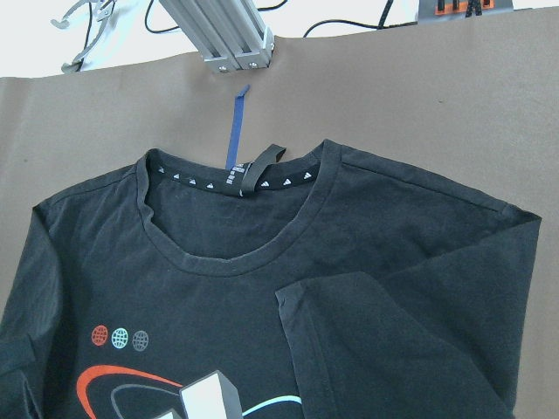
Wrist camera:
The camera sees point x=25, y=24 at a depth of 75cm.
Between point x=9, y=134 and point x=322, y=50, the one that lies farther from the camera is point x=9, y=134.
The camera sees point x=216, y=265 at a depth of 35cm.
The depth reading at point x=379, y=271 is 31cm.
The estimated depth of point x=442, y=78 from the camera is 34cm.
